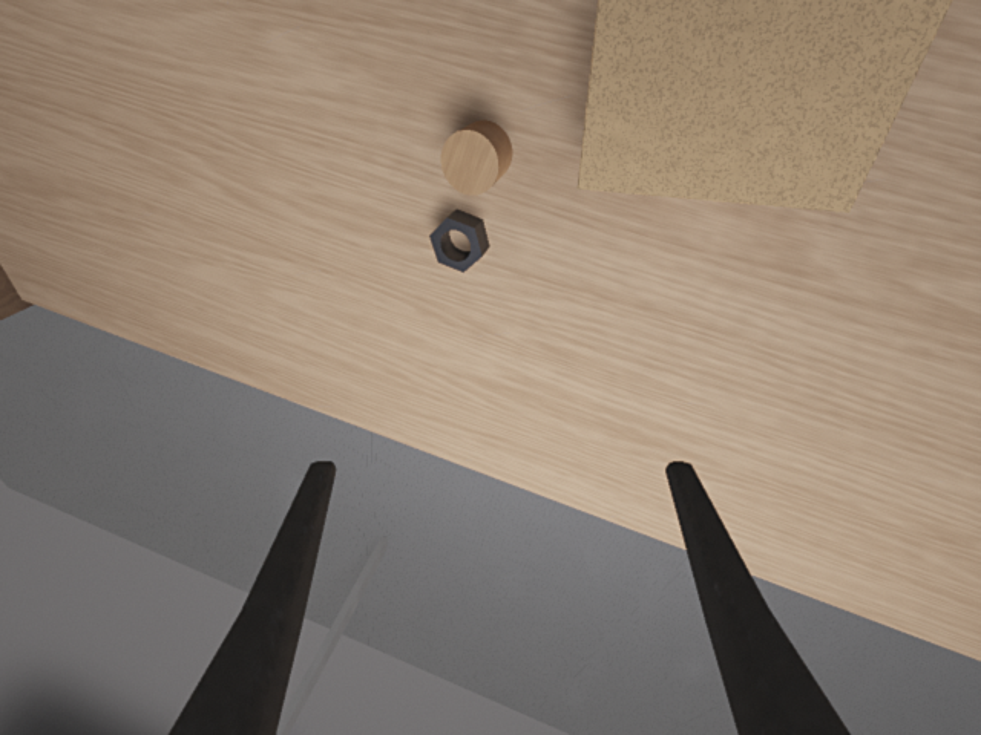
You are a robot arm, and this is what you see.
<question>How far must I push the gripper forward so the fingertips line up with the cylinder located at column 475, row 156? Report lengths in meters. Digits only.</question>
<answer>0.181</answer>
<question>Give me the side offset to the cylinder located at column 475, row 156, measured from the fingertips. Report lengths in meters. Digits only. Count right as positive.</question>
<answer>-0.009</answer>
<question>Work out how far left or right the nut located at column 449, row 250 is from the claw. Report lengths in meters. Digits only. Count right as positive.</question>
<answer>-0.028</answer>
<question>Along the line the hand is pointing, how far ahead of the fingertips does the nut located at column 449, row 250 lie? Report lengths in meters. Digits only.</question>
<answer>0.197</answer>
<question>lateral delta fingertips to the spot at column 410, row 103
Report lengths in meters. Digits only. Positive means right.</question>
<answer>-0.047</answer>
